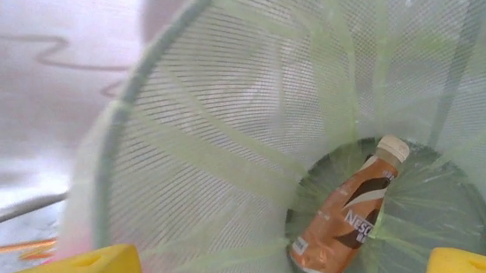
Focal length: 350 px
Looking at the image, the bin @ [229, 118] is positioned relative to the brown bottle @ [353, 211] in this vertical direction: up.
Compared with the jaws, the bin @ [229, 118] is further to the left in the image.
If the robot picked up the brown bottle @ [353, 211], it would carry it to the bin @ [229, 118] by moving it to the left in the frame.
